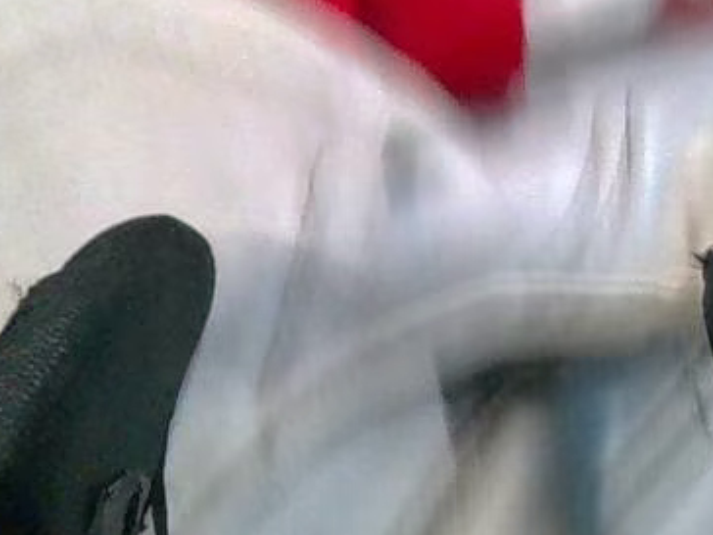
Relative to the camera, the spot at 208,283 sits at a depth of 10.3 cm.
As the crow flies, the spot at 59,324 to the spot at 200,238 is 3.2 cm.
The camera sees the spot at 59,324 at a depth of 7.3 cm.
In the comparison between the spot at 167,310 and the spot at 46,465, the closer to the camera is the spot at 46,465.
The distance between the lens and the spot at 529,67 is 29.7 cm.
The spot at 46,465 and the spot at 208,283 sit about 4.1 cm from each other.
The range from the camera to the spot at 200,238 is 10.3 cm.
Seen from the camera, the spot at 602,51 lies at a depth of 29.8 cm.
